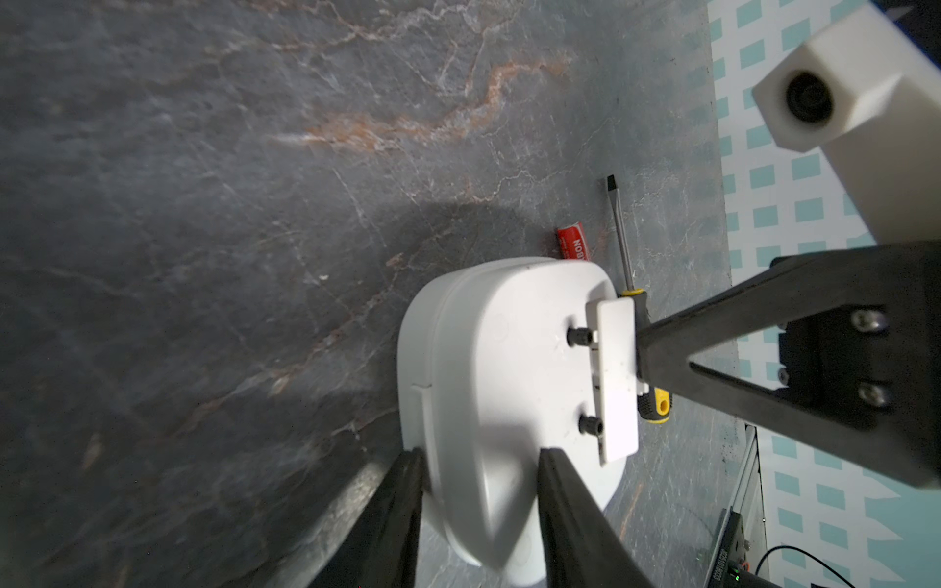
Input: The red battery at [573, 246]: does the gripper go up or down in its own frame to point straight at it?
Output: Up.
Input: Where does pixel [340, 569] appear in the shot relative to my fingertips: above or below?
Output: Below.
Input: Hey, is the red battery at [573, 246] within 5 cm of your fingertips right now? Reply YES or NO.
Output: NO.
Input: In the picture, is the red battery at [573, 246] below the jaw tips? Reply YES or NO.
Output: NO.
